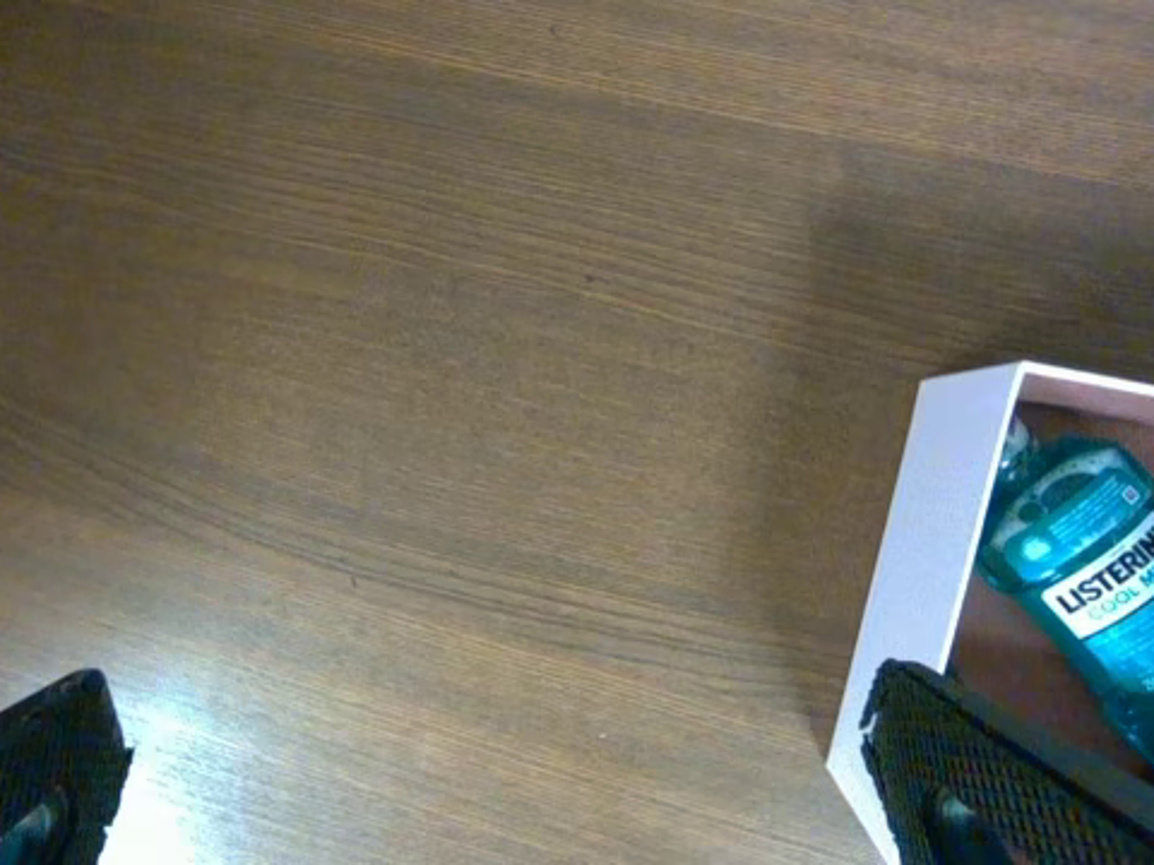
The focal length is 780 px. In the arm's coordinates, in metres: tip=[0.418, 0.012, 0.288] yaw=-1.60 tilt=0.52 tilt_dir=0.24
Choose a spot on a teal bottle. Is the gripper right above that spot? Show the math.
Teal bottle: at (1123, 589)
Going straight down, the gripper lands at: (594, 526)
Offset right in the image ~ 0.219 m
Offset up in the image ~ -0.020 m
Image right, in the arm's axes = (cos(yaw), sin(yaw)) = (cos(-1.60), sin(-1.60)) = (-0.029, -1.000)
Image up, in the arm's axes = (-sin(yaw), cos(yaw)) = (1.000, -0.029)
Move = offset right * image right + offset up * image up = 0.219 * (-0.029, -1.000) + (-0.020) * (1.000, -0.029) = (-0.026, -0.218) m
Goal = tip + move = (0.418, 0.012) + (-0.026, -0.218) = (0.392, -0.206) m
Distance to move = sqrt((-0.026)**2 + (-0.218)**2) = 0.220 m
Lined up (within 0.02 m)? 0.220 >= 0.02, so no
